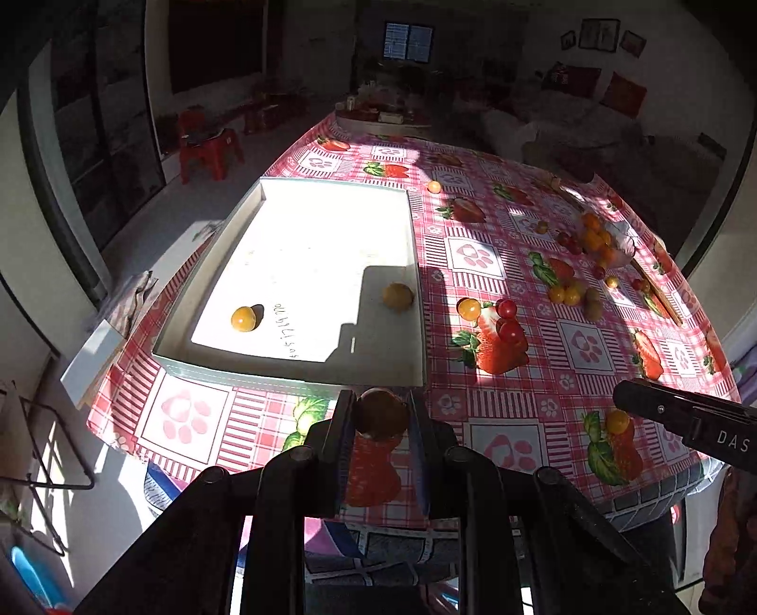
After mirroring the image horizontally, which of the two has the larger x coordinate, the small brown round fruit at 382,414 or the yellow cherry tomato at 244,318?
The yellow cherry tomato.
If the camera image were flipped horizontally, on which side of the yellow cherry tomato at 244,318 would the small brown round fruit at 382,414 appear, left or right?
Left.
Would it be correct to say the small brown round fruit at 382,414 sits farther from the lens than the brownish fruit at 398,296?
No.
